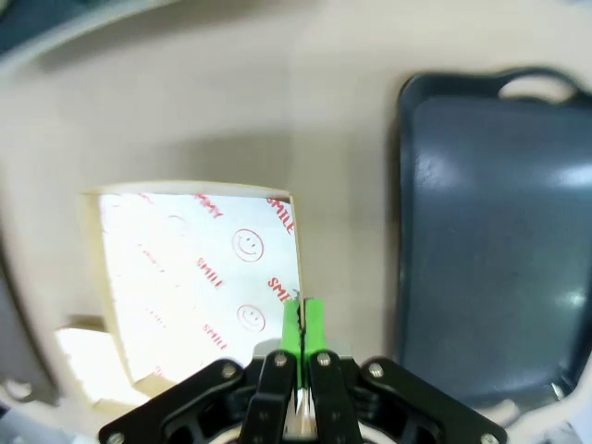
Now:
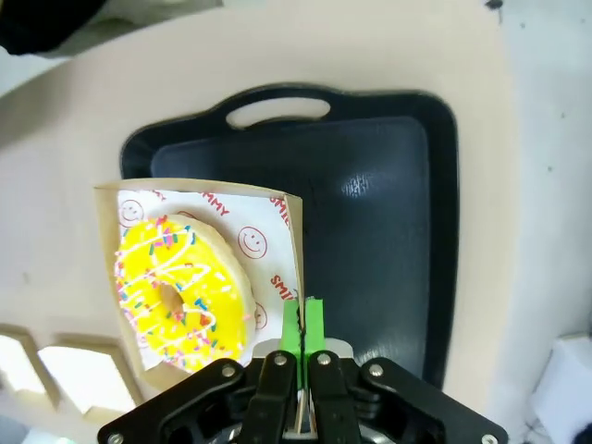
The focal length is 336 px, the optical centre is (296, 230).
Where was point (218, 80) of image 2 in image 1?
[480, 48]
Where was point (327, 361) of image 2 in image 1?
on the gripper
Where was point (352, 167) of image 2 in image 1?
[571, 149]
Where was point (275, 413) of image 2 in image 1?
on the gripper
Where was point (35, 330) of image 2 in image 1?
hidden
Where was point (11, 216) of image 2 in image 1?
[152, 165]
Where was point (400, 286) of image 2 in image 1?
[585, 253]
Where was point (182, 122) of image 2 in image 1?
[468, 78]
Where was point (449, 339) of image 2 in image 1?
out of view
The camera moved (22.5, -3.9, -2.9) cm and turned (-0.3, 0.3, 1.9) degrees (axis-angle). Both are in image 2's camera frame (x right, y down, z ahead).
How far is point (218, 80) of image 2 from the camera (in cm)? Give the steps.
Same point in image 1: (480, 48)
Lens distortion: too large to triangulate
Depth by eye ≈ 26.6 cm
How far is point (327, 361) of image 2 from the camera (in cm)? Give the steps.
Same point in image 1: it moves with the camera, so can't triangulate
Depth by eye ≈ 10.4 cm
